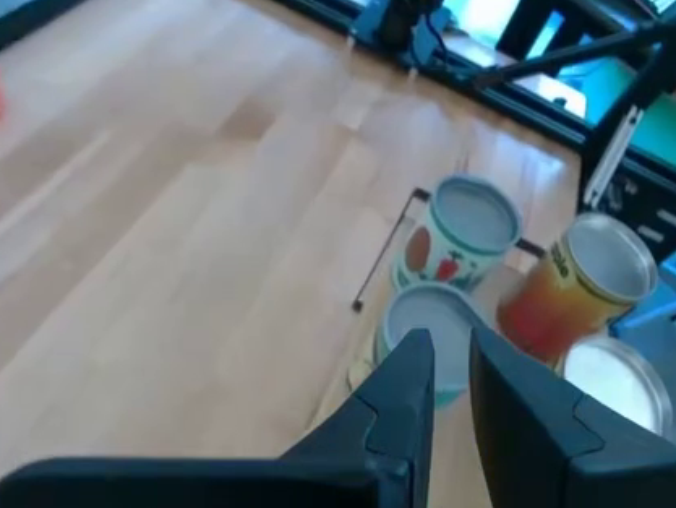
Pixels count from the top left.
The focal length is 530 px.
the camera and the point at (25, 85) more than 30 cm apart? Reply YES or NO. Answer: YES
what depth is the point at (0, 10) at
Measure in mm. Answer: It's roughly 722 mm from the lens.
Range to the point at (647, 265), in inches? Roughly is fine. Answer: Looks like 13 in.
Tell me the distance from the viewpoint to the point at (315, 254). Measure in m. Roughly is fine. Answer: It's 0.57 m away.
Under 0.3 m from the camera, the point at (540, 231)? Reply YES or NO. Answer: NO
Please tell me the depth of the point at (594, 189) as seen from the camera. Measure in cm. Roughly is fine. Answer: 74 cm, roughly.
